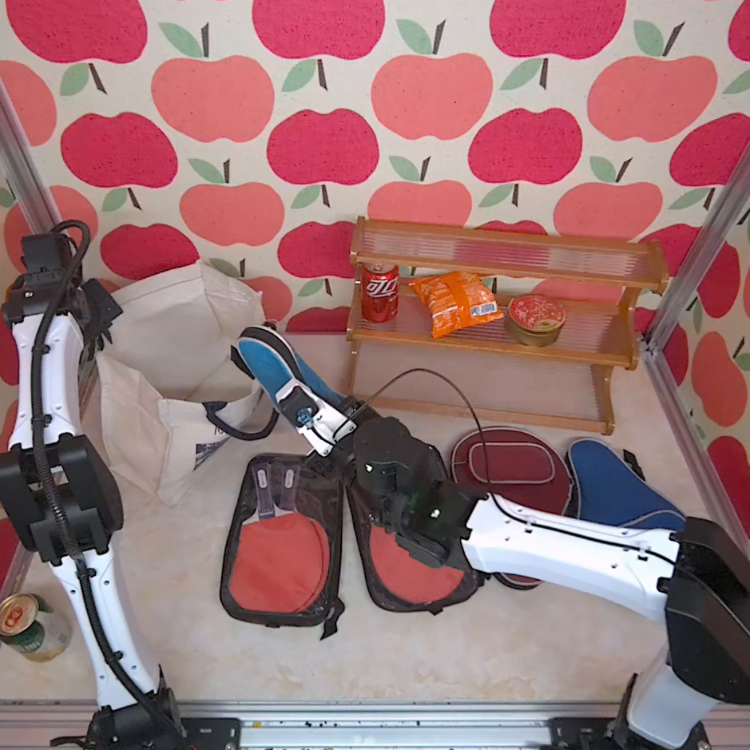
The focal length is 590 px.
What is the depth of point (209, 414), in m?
0.83
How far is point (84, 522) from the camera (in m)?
0.59
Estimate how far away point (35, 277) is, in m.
0.73
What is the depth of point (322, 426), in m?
0.62
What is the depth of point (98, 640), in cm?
61.9
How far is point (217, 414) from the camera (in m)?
0.84
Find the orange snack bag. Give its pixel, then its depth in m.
(454, 302), 1.007 m
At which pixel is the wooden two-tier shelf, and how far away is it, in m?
(470, 291), 1.014 m
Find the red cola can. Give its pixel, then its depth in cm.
(379, 280), 96.3 cm
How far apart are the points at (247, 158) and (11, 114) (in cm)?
36.4
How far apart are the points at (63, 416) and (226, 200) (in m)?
0.58
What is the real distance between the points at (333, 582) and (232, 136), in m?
0.73
